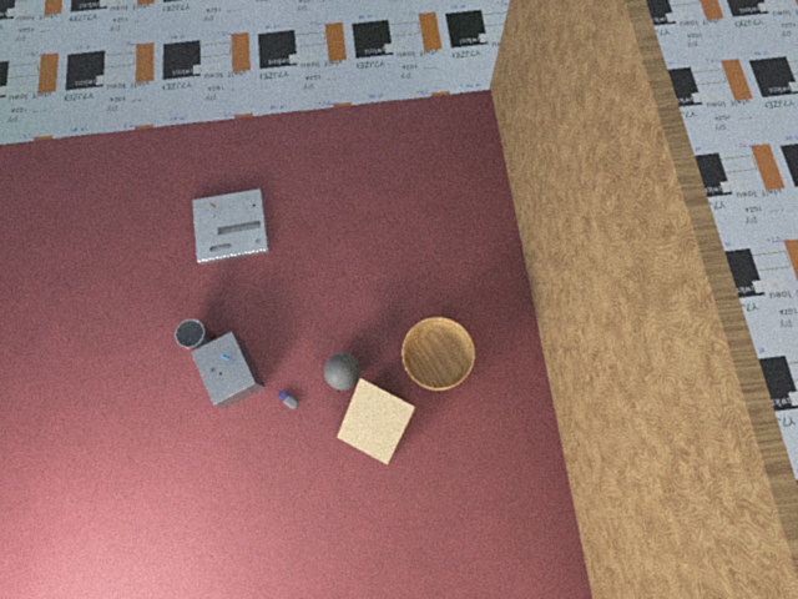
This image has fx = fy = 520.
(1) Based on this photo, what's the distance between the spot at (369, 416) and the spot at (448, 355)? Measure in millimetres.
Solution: 176 mm.
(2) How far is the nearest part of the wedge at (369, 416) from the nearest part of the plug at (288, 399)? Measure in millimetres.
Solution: 85 mm.
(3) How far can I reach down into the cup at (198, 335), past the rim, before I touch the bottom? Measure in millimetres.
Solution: 62 mm.
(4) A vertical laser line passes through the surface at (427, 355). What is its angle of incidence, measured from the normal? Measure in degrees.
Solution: 0 degrees.
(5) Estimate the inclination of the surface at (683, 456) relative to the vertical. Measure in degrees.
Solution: 0 degrees.
